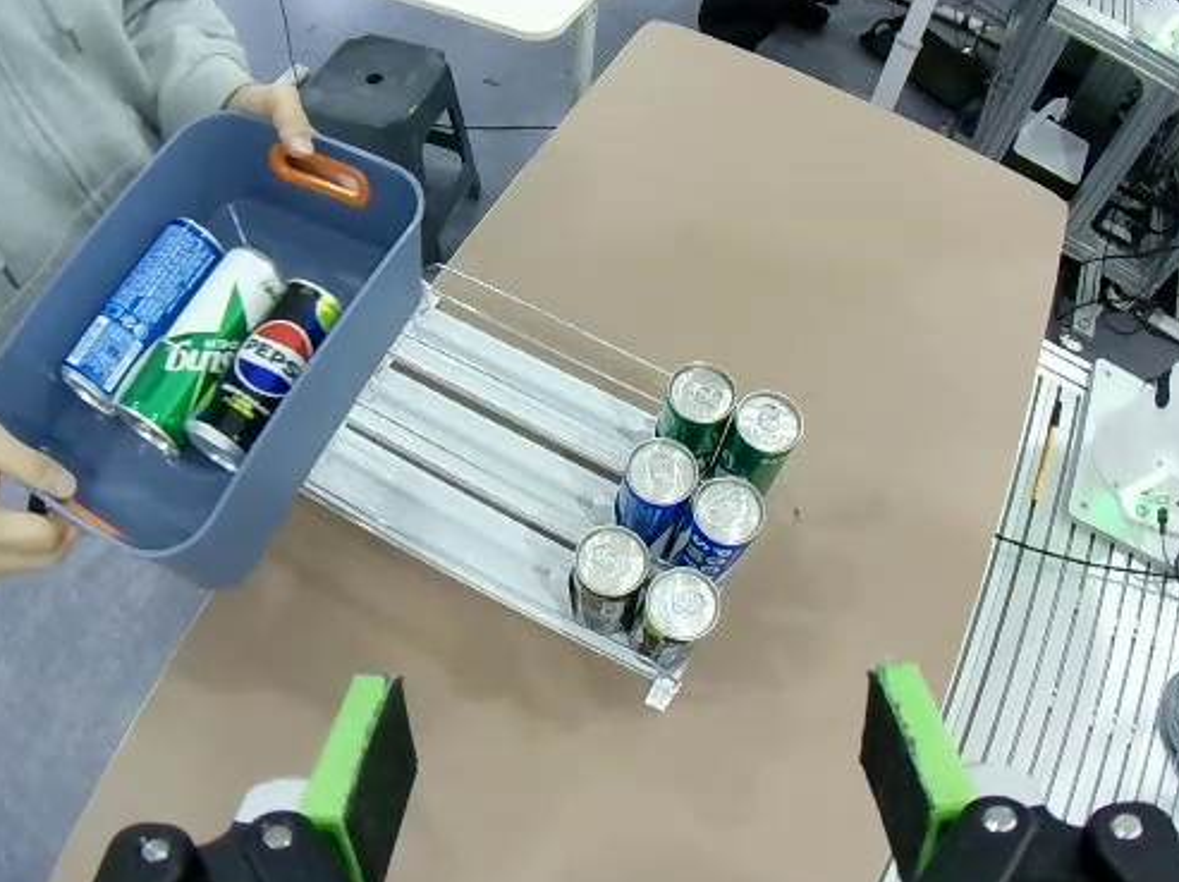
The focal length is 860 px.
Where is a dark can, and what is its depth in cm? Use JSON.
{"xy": [723, 519], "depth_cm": 59.0}
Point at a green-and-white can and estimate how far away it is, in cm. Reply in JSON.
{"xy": [175, 376], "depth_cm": 49.8}
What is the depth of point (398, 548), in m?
0.697
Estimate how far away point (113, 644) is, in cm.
142.0
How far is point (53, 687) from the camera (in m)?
1.357
